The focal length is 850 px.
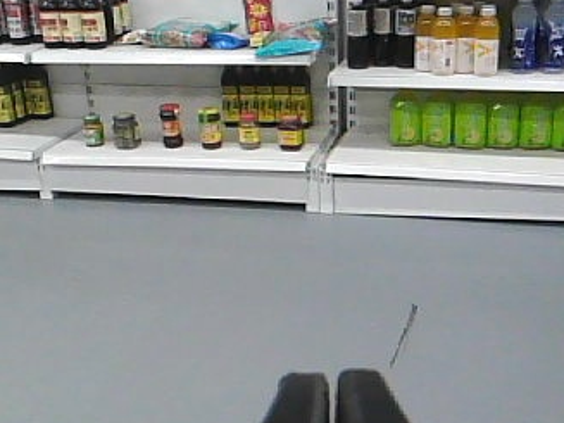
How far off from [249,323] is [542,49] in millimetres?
1142

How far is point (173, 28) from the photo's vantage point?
2.683 metres

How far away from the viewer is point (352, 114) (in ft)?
9.372

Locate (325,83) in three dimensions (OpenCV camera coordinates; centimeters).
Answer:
(14.2, -42.5, 284.2)

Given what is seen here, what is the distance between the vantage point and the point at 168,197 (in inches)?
108.74

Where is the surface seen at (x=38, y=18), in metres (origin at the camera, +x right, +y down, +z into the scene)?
(-0.766, -0.611, 2.766)

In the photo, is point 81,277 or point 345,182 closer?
point 81,277

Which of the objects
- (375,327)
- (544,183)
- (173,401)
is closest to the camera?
(173,401)

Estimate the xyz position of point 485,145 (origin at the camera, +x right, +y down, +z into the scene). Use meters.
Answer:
(0.618, -0.200, 2.582)

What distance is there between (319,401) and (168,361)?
5.948ft

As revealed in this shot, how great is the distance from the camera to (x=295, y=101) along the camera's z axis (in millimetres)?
2761

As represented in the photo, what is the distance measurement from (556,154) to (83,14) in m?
1.485

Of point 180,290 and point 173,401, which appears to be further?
point 180,290

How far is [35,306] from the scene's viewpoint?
2154 millimetres

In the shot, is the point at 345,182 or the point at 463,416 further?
the point at 345,182

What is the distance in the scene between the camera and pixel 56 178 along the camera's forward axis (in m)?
2.786

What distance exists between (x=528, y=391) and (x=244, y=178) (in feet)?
3.938

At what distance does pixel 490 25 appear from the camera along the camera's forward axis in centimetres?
232.2

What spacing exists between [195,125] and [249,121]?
0.294 metres

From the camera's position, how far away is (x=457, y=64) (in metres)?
2.391

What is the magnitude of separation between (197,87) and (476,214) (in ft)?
3.552

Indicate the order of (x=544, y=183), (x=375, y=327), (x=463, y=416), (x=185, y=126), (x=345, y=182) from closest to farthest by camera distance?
(x=463, y=416) → (x=375, y=327) → (x=544, y=183) → (x=345, y=182) → (x=185, y=126)

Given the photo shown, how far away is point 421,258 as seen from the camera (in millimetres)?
2274
